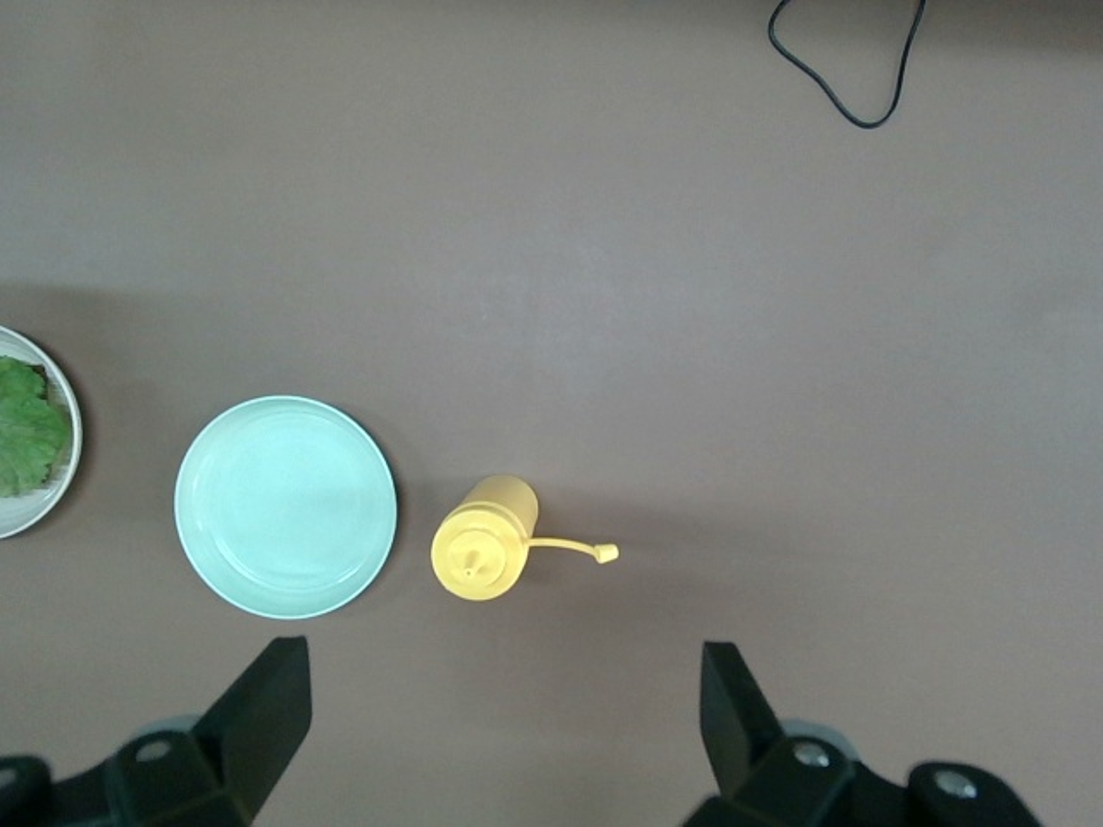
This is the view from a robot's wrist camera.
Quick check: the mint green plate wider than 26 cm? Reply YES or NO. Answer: NO
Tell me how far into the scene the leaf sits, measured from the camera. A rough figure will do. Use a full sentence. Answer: The camera sees the leaf at a depth of 59 cm.
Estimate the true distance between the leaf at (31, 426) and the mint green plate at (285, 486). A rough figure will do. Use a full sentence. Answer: In the real scene, the leaf at (31, 426) and the mint green plate at (285, 486) are separated by 23 cm, point to point.
